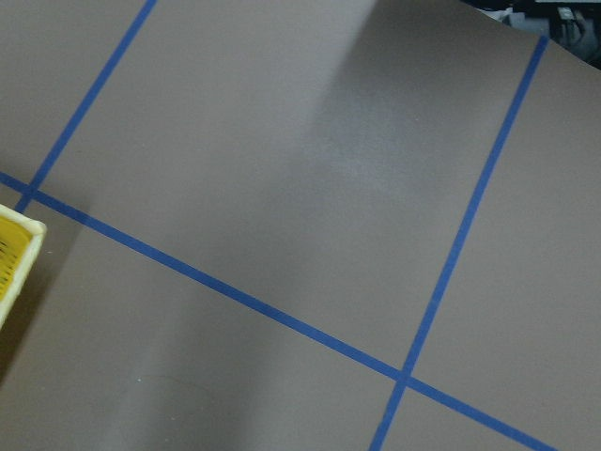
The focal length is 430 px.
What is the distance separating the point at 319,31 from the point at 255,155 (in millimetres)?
159

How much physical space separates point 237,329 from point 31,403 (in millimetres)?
192

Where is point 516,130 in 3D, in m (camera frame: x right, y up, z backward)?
(0.235, 0.102, -0.471)

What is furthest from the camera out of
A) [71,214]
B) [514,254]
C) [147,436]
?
[514,254]

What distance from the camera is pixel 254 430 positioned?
397 mm

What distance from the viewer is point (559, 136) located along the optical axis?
474 millimetres

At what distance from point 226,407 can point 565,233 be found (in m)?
0.39

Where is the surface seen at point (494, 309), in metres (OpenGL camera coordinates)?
(0.194, -0.086, -0.435)

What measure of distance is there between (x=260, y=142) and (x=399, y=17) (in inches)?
8.48

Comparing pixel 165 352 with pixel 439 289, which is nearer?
pixel 165 352

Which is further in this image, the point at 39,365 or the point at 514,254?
the point at 514,254

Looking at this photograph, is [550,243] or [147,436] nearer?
[147,436]

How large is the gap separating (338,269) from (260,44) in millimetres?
254

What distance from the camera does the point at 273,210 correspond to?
1.426 ft

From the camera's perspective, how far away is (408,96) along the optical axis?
1.537 feet

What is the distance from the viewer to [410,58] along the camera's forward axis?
18.79 inches

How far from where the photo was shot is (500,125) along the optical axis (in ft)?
1.54

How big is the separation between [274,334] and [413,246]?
164mm

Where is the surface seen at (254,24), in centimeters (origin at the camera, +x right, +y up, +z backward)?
(-5.0, 21.6, -46.9)

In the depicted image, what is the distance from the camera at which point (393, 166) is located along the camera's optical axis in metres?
0.45

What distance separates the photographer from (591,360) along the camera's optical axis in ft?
1.42

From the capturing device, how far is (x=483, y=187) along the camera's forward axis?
45.7 cm

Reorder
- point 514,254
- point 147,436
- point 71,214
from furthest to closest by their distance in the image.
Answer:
point 514,254 → point 71,214 → point 147,436
